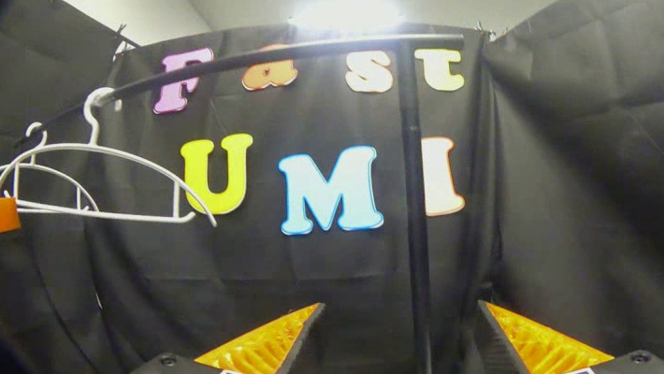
Q1. Which has the lower depth value, point (x=625, y=337) or point (x=223, y=103)?
A1. point (x=625, y=337)

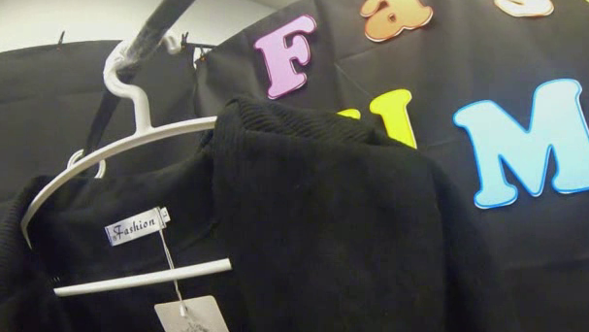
Q2. Which has the lower depth value, point (x=537, y=204) or point (x=143, y=156)?
A2. point (x=537, y=204)

